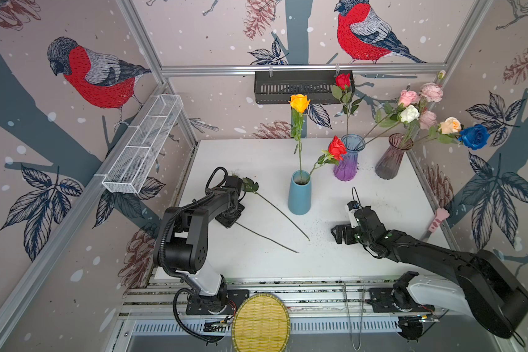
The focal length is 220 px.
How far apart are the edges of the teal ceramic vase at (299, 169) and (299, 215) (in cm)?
22.5
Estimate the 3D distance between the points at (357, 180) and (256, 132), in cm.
59.9
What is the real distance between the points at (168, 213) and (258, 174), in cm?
61.9
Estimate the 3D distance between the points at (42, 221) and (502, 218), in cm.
125.7
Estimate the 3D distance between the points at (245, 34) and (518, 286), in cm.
106.5
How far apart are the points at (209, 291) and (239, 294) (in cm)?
18.4
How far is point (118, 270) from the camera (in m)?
0.74
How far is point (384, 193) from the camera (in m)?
1.03
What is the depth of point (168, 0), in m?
0.80
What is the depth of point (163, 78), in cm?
97.3
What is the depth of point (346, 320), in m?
0.71
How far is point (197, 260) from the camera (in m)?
0.47
